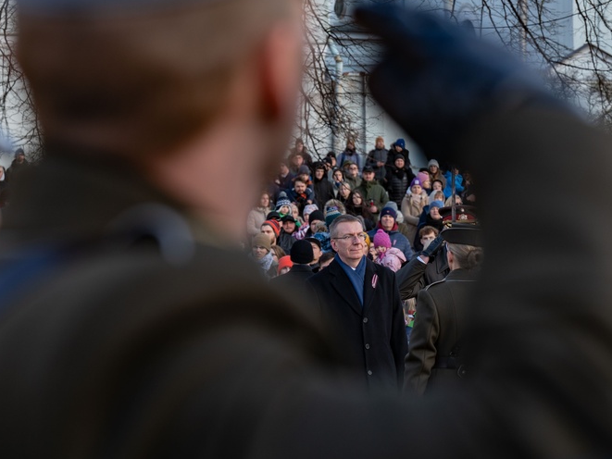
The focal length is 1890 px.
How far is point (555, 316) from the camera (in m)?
1.248
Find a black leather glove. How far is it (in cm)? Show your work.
Position in the image: (443, 76)
Edge pixels: (355, 17), (566, 107)
Size in pixels = √((566 − 355)² + (107 − 17)²) = 229 px
Actual size ≈ 16.1 cm
Depth = focal length × actual size ÷ size in pixels = 1890 × 16.1 ÷ 229 = 132.9 cm
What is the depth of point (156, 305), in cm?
126.4
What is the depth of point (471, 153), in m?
1.305
